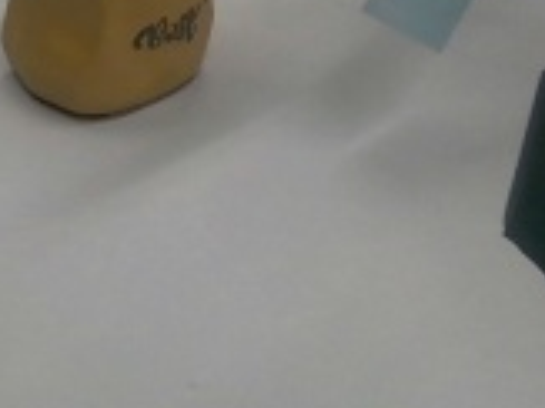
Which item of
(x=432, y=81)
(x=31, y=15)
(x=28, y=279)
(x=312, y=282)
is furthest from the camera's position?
(x=432, y=81)

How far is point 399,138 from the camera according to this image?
0.293 m

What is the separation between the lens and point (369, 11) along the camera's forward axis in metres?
0.264

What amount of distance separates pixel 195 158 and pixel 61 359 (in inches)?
3.87

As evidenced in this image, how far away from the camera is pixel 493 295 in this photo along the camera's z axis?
23.5 cm

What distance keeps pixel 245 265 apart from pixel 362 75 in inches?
5.34

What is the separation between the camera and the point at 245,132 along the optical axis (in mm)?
278

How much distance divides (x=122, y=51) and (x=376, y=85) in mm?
121

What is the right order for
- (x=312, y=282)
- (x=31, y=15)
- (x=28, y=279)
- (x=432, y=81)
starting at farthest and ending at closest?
(x=432, y=81) → (x=31, y=15) → (x=312, y=282) → (x=28, y=279)

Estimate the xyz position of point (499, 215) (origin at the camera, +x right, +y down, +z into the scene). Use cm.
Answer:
(7.4, 0.3, 26.7)

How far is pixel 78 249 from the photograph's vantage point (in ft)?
0.701

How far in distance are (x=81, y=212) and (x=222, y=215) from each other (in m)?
0.045

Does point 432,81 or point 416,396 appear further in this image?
point 432,81

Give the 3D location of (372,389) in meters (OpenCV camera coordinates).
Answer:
(0.024, 0.047, 0.200)

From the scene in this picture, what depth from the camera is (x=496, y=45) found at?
37.3 centimetres

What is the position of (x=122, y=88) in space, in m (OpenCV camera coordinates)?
(-0.055, -0.042, 0.259)

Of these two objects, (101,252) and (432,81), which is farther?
(432,81)

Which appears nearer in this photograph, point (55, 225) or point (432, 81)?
point (55, 225)

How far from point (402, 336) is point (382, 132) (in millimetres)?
102

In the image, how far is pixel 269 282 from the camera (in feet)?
0.723

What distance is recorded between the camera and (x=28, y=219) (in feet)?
0.718

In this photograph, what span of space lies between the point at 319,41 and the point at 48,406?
22.8cm

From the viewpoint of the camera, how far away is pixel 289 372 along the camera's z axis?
0.197 meters
